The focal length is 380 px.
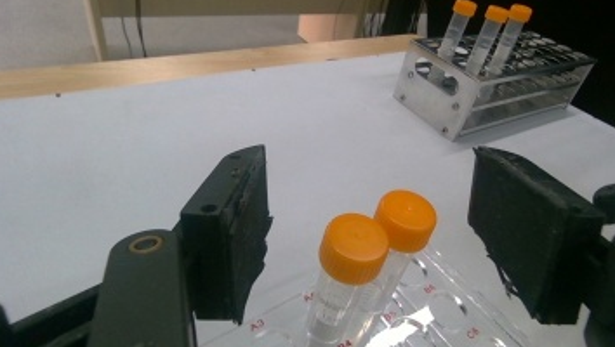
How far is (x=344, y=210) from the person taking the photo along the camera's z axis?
0.980 ft

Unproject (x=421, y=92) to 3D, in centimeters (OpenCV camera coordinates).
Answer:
(12.8, -9.1, 41.6)

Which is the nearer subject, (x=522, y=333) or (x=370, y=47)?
(x=522, y=333)

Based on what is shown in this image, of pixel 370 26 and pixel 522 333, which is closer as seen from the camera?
pixel 522 333

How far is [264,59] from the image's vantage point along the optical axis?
53.5 centimetres

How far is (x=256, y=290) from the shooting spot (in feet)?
0.78

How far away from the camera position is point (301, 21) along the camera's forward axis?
2426 millimetres

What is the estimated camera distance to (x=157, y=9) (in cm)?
142.7

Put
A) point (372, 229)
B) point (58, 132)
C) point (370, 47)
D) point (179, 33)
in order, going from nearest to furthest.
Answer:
point (372, 229) → point (58, 132) → point (370, 47) → point (179, 33)

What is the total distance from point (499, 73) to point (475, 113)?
46 millimetres

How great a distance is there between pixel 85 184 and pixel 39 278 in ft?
0.26

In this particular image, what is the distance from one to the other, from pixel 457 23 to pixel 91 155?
35.9cm

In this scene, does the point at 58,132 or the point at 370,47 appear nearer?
the point at 58,132

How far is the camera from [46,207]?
0.870ft

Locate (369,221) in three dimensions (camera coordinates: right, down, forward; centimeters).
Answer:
(2.0, 1.5, 12.1)

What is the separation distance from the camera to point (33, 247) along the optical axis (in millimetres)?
241

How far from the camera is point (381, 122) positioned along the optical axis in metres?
0.41

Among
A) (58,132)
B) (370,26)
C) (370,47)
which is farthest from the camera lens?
(370,26)

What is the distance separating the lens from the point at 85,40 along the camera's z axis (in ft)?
6.40

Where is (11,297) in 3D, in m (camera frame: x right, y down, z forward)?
(-0.161, 0.068, 0.216)

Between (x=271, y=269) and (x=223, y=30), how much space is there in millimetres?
2309

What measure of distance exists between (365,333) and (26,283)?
196 millimetres

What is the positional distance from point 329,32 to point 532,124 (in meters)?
1.76
